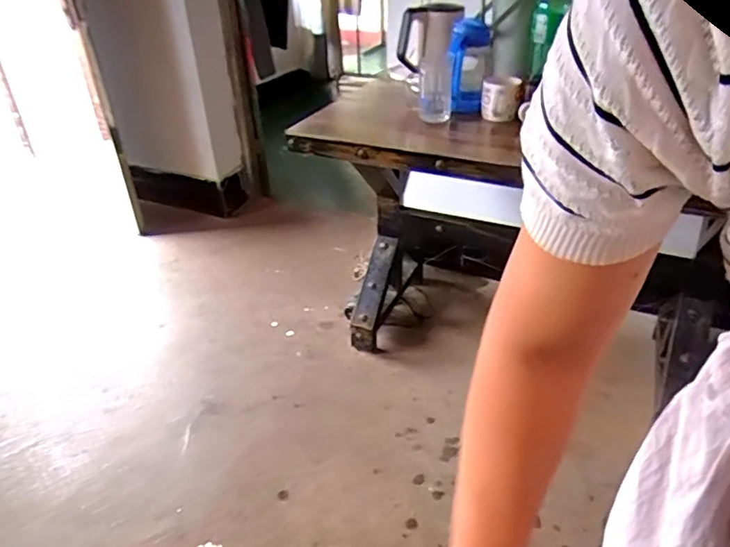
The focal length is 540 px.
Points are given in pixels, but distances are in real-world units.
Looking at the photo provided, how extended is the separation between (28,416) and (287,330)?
31.11 inches

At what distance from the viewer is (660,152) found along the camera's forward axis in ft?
0.83

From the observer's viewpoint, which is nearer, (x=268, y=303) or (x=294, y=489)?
(x=294, y=489)

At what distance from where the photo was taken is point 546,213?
0.32 metres

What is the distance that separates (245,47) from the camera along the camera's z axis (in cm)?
244.7

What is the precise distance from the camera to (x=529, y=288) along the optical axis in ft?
1.28

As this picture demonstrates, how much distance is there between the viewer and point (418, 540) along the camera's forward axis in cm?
119.5

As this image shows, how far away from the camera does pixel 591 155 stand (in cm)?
27.6

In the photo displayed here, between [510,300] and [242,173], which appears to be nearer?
[510,300]

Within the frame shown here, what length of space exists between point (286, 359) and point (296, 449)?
37.6cm

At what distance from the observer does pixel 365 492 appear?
132.4cm

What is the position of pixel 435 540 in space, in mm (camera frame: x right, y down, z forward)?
(157, 593, 1188)

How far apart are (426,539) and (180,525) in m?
0.57

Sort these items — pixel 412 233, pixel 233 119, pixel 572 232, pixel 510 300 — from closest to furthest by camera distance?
pixel 572 232 → pixel 510 300 → pixel 412 233 → pixel 233 119

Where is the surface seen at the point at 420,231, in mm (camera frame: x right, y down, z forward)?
(216, -162, 2062)

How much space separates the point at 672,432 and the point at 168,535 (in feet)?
3.60

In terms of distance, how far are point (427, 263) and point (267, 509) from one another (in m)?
1.10

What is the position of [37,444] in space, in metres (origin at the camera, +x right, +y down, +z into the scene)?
(-0.894, 0.468, 1.460)

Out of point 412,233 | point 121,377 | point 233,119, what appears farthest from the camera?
point 233,119

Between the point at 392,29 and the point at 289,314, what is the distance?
3.277ft

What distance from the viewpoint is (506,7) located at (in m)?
1.42

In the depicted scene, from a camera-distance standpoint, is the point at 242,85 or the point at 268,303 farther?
the point at 242,85

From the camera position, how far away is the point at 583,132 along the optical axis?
0.27 meters
